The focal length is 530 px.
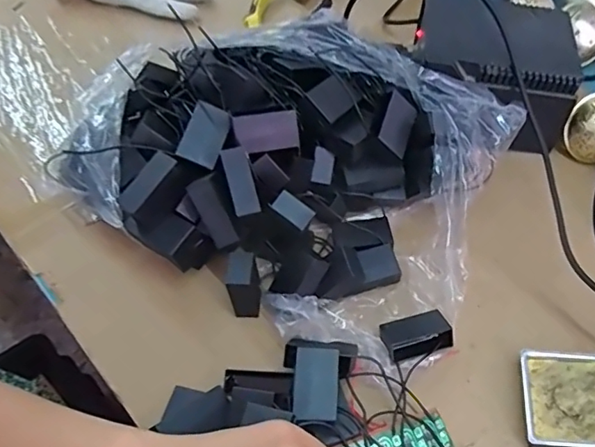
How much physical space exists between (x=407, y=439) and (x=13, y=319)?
3.953ft

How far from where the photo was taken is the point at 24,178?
516 millimetres

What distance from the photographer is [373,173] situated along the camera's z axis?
0.43m

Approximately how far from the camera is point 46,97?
0.59m

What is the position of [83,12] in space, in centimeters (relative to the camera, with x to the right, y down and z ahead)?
(-23.5, -23.1, 68.9)

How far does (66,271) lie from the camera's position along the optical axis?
458 mm

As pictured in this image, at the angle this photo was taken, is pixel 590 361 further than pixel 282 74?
No

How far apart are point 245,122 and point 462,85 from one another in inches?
7.35

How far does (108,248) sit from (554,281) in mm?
405

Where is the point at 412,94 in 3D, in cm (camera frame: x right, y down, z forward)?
(10.2, -10.7, 46.2)

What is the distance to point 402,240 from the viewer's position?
0.45 metres

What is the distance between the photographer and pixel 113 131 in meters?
0.43

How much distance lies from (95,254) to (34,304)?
95.7 centimetres

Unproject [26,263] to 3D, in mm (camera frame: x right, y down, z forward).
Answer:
(-214, 37, 462)

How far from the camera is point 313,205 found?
0.44m

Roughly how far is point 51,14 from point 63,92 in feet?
0.46

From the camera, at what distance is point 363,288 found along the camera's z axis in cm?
41.3

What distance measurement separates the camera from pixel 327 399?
32.7 cm

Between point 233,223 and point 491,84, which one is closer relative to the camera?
point 233,223

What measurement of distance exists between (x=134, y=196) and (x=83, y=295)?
0.360ft

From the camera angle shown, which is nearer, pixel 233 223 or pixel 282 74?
pixel 233 223
